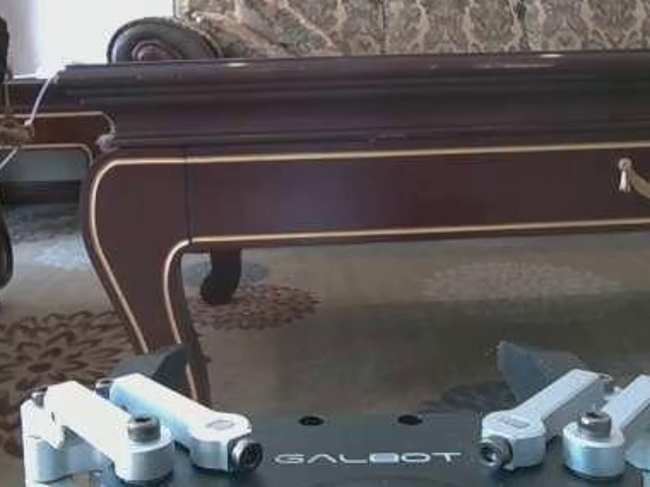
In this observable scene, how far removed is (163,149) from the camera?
73.2 centimetres

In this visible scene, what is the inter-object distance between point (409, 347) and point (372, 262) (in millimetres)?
566

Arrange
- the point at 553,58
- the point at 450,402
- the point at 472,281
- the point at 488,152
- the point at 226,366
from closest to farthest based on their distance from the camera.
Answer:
the point at 553,58, the point at 488,152, the point at 450,402, the point at 226,366, the point at 472,281

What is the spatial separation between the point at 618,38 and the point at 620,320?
1.476m

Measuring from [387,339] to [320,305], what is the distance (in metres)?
0.242

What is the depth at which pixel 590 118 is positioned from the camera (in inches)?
29.81

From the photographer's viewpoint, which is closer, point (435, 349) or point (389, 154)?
point (389, 154)

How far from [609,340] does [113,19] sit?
2.217 meters

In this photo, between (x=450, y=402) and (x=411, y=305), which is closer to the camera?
(x=450, y=402)

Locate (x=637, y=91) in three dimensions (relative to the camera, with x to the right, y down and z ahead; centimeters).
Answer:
(34.7, -17.0, 74.5)

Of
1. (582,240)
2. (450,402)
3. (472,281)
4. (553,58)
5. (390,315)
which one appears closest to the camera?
(553,58)

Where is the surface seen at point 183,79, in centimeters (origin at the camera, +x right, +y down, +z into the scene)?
(-14.6, -17.1, 68.7)

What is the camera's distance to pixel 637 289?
152.2 centimetres

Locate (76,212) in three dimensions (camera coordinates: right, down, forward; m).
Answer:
(-0.929, -0.116, 2.490)

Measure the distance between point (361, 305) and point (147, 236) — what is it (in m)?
0.786

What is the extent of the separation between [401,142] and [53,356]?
816mm

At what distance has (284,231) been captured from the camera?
0.770 meters

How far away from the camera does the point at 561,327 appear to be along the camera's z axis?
4.328ft

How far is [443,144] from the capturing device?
0.755m

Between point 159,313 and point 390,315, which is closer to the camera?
point 159,313

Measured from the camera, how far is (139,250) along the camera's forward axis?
0.762 meters

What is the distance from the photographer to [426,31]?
2.421 metres

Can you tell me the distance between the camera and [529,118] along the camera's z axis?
75.1cm
